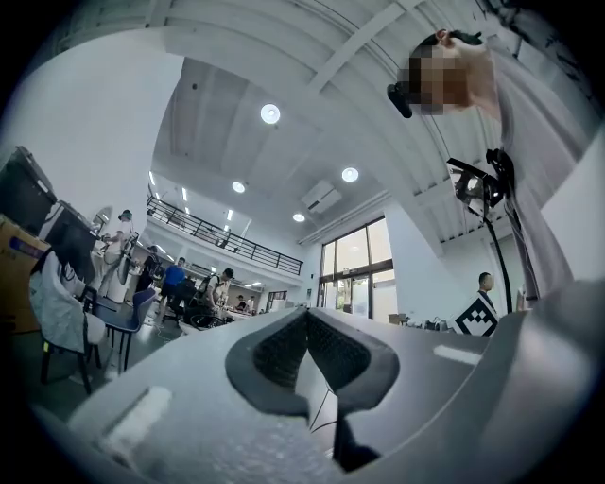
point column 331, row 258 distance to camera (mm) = 6235
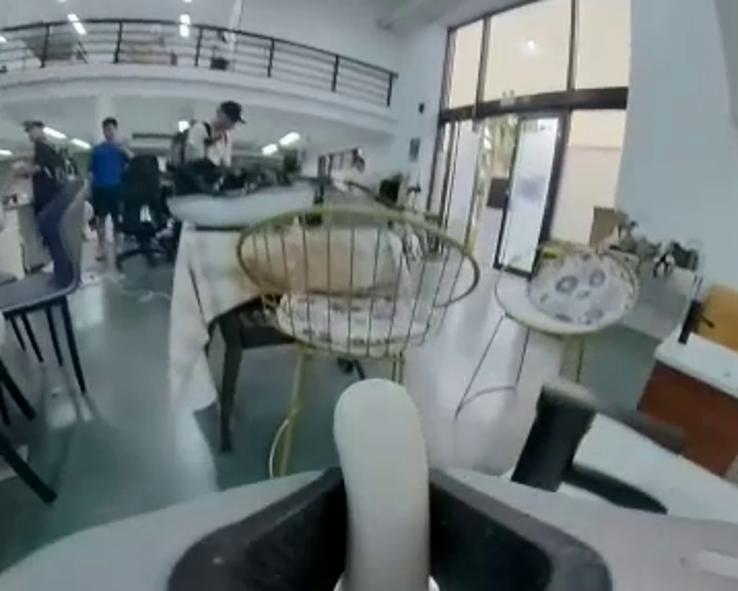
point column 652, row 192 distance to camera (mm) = 2541
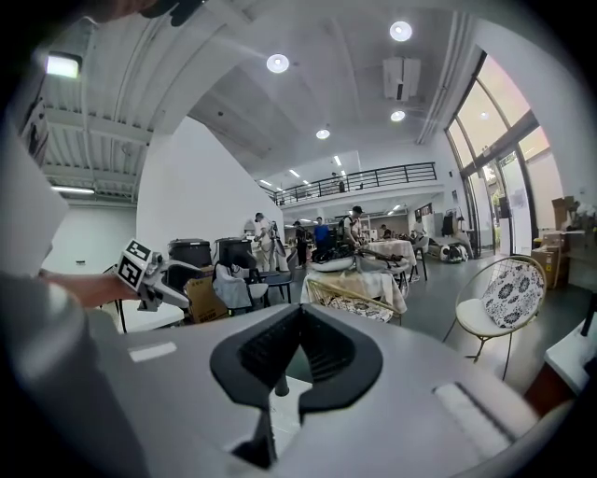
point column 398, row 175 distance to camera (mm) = 4807
